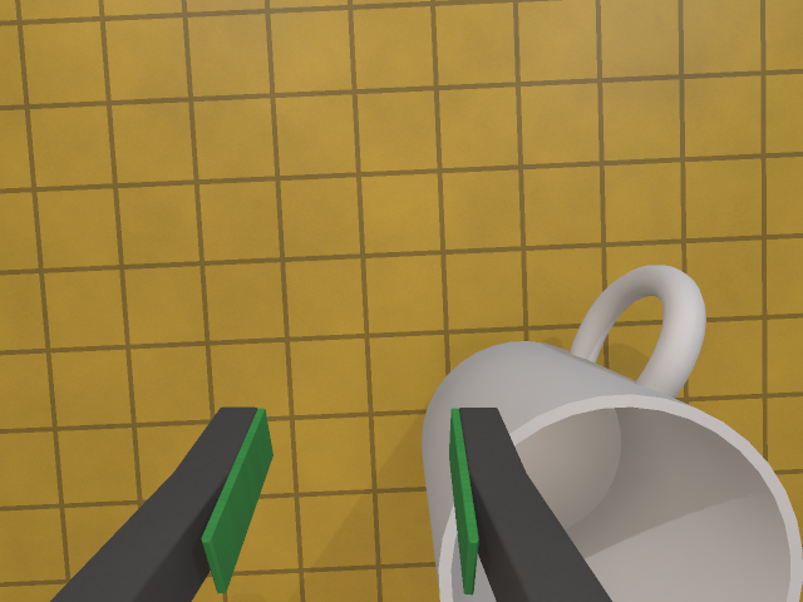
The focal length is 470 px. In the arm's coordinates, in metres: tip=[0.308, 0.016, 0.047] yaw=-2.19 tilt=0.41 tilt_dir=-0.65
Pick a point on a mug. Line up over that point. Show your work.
Mug: pixel (625, 465)
Going straight down, the gripper lands at: (380, 352)
Error right in the picture: about 0.101 m
Error up in the picture: about -0.046 m
Picture right, in the arm's axes = (cos(yaw), sin(yaw)) = (cos(-2.19), sin(-2.19)) = (-0.580, -0.814)
Picture up, in the arm's axes = (-sin(yaw), cos(yaw)) = (0.814, -0.580)
Move = error right * picture right + error up * picture up = 0.101 * (-0.580, -0.814) + (-0.046) * (0.814, -0.580) = (-0.096, -0.056) m
Goal = tip + move = (0.308, 0.016) + (-0.096, -0.056) = (0.212, -0.040) m
Distance to move = sqrt((-0.096)^2 + (-0.056)^2) = 0.111 m
Lined up before moving (within 0.02 m)? 0.111 >= 0.02, so no
